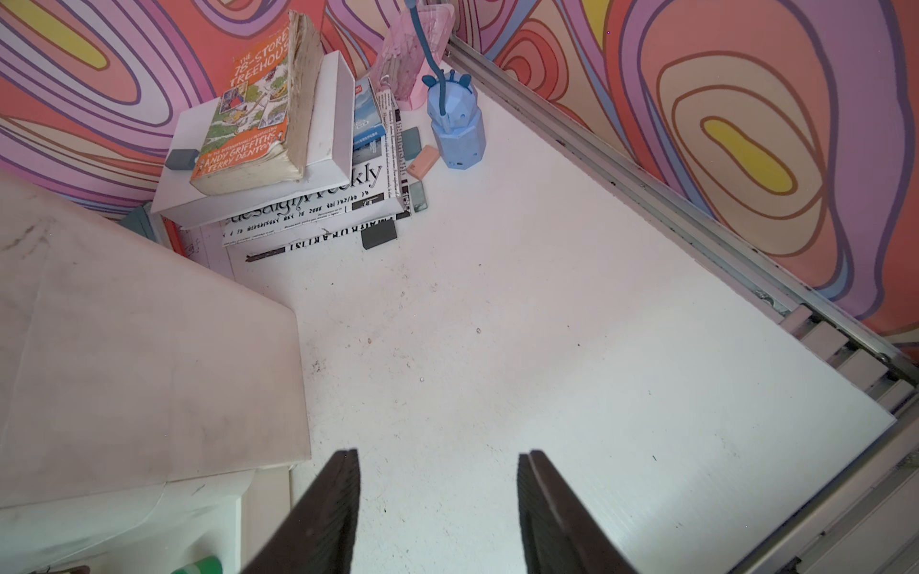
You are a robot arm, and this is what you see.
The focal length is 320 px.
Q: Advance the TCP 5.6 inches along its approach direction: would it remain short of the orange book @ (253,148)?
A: Yes.
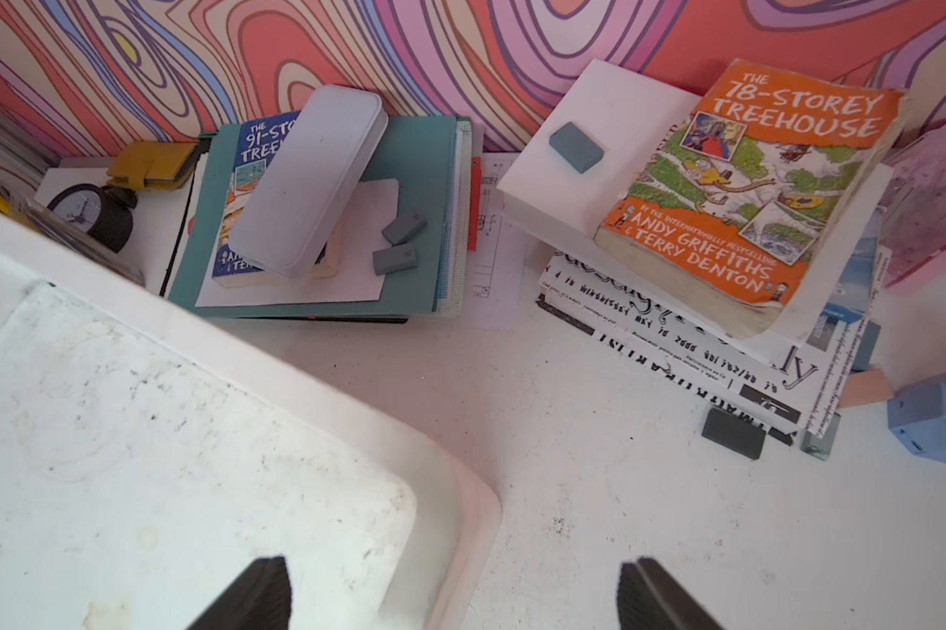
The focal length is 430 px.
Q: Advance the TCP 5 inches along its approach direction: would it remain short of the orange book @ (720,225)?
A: Yes.
